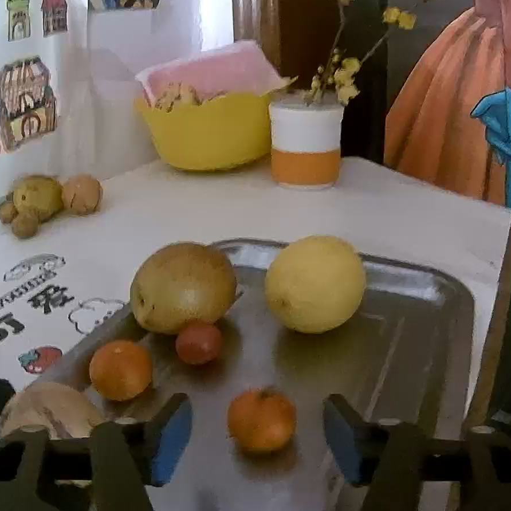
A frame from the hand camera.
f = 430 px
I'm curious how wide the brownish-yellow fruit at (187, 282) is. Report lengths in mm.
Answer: about 63 mm
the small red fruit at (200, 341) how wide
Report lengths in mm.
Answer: about 26 mm
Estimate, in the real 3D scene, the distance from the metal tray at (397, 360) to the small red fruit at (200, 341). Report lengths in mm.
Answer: about 109 mm
